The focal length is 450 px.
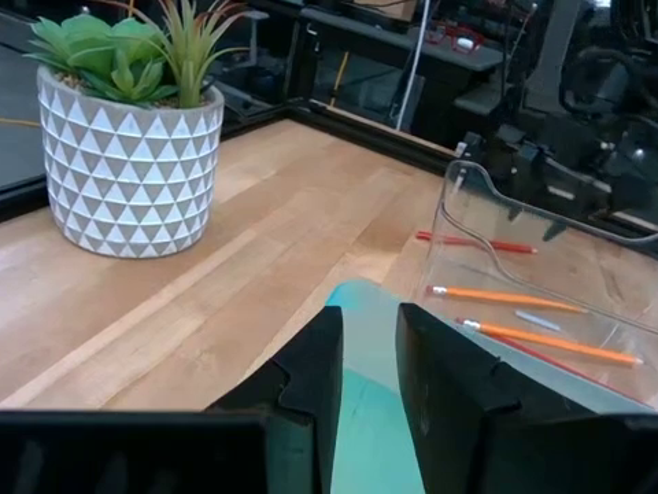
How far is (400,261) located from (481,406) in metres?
0.397

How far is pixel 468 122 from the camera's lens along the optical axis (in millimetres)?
971

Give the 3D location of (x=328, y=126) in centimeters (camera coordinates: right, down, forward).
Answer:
(-0.1, -20.3, 75.3)

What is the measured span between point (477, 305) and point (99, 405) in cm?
32.3

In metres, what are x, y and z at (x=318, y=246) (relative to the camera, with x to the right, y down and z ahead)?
(-0.010, -0.001, 0.440)

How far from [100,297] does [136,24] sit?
0.650 ft

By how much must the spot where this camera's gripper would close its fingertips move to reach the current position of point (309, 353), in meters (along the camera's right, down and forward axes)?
(-0.014, -0.001, -0.031)

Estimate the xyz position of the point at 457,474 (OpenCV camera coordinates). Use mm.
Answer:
(20, 35, 67)

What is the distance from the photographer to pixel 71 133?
0.295 m

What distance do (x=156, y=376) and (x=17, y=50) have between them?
3.903 metres

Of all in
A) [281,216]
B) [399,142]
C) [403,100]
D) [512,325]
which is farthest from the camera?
[403,100]

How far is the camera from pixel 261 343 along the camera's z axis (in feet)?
1.022

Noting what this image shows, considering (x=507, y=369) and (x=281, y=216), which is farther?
(x=281, y=216)

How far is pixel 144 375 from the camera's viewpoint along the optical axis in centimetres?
26.5

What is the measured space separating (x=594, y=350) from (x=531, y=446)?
418 millimetres

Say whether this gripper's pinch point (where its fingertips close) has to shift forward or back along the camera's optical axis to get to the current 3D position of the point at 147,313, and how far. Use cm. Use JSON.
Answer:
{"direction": "forward", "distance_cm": 19.8}

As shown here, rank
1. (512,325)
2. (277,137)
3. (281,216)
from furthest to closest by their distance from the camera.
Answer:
1. (277,137)
2. (281,216)
3. (512,325)

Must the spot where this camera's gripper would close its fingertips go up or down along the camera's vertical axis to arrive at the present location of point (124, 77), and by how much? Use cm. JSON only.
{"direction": "up", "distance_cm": 13.2}

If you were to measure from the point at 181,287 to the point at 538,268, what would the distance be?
1.316 ft

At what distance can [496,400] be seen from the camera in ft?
0.201

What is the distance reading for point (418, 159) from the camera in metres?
0.717

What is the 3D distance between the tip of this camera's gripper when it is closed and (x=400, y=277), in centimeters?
32.4

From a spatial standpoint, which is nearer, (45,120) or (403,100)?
(45,120)

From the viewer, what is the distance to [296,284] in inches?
14.91

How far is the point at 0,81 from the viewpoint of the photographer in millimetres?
2644

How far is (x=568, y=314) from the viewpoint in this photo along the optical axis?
0.446 meters

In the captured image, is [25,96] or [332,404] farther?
[25,96]
